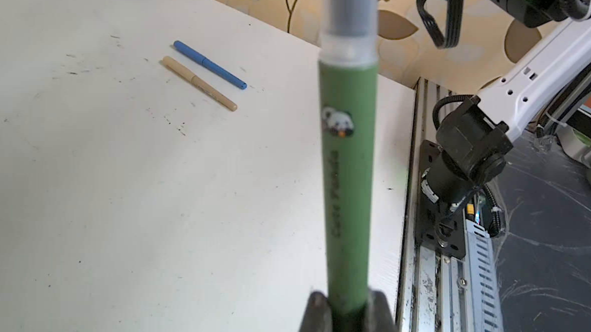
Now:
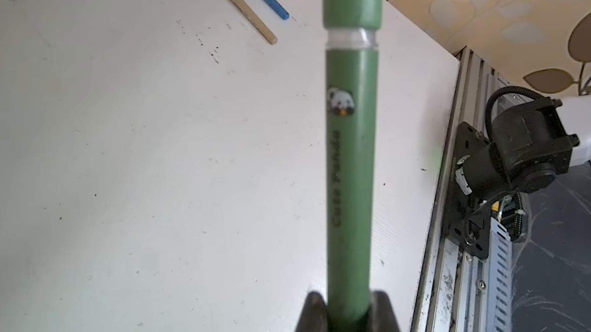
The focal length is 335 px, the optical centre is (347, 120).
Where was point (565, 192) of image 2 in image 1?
[541, 183]
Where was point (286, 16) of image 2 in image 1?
[244, 86]
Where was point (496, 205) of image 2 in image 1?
[470, 208]
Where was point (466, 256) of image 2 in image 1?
[444, 259]
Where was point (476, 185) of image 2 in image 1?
[440, 190]
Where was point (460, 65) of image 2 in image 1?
[417, 94]
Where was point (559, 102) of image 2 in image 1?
[477, 98]
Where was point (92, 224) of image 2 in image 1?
[78, 287]
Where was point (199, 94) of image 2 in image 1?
[169, 163]
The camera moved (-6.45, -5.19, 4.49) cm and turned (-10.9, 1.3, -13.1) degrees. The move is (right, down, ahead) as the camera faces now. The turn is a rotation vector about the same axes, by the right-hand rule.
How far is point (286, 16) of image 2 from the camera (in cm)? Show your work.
In image 1: (244, 86)
Lens distortion: small, but non-square pixels can throw off triangulation
Depth ≈ 46.2 cm
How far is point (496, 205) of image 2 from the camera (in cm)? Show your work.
In image 1: (470, 208)
Lens distortion: small
Corrected for the turn = (470, 208) rotated by (10.9, -1.3, 13.1) degrees = (442, 166)
Disparity in x = 442 − 496 = -54 px
Pixels from centre = 442 − 347 = 95 px
Depth = (focal length × move right − pixels from centre × move ahead) / disparity = (335 × (-6.45) − 95 × 4.49) / (-54) = (-2160.75 − 426.55) / (-54) = -2587.3 / (-54) = 47.9 cm
